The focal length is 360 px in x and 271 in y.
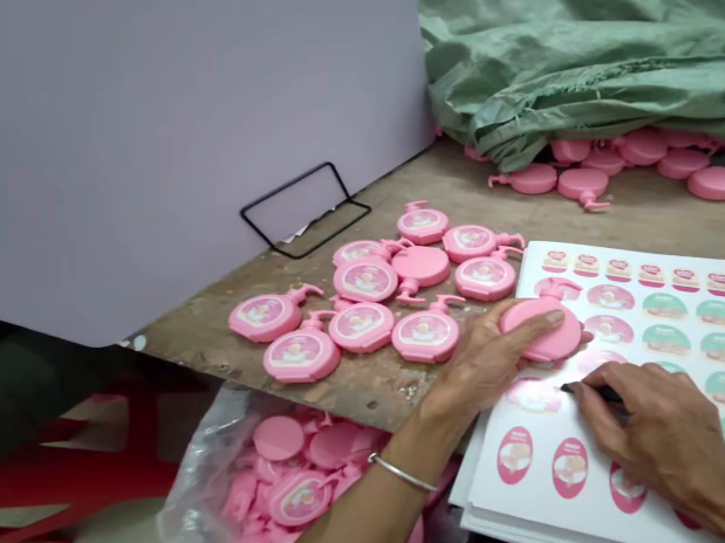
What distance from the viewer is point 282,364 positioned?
36.8cm

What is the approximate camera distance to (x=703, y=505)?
15.8 centimetres

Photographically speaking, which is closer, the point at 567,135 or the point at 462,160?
the point at 567,135

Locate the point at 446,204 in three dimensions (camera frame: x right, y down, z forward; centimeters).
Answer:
(11.8, -12.7, 51.5)

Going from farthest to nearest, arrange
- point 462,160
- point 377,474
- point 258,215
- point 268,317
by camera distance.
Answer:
point 462,160, point 258,215, point 268,317, point 377,474

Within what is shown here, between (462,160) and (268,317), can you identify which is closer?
(268,317)

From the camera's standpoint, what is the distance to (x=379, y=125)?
0.616 metres

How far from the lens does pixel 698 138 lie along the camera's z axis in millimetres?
430

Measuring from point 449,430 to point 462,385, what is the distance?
0.045 metres

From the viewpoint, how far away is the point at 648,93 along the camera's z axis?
1.140 feet

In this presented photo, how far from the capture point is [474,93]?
48.8 centimetres

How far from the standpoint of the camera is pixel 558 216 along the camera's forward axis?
447 mm

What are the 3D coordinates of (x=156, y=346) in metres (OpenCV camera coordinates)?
(-0.215, 0.110, 0.465)

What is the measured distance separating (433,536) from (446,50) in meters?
0.766

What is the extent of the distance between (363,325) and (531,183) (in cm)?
34.9

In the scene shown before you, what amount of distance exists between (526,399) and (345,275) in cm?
23.8

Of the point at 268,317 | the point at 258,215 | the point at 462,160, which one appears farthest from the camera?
the point at 462,160

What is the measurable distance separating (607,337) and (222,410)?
1.440 feet

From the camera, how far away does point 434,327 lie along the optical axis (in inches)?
13.46

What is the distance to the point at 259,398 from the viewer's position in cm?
49.8

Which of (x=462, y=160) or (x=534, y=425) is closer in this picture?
(x=534, y=425)

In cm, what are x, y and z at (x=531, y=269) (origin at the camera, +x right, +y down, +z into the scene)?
(17.8, -0.4, 36.0)

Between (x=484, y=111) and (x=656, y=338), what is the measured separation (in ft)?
1.319
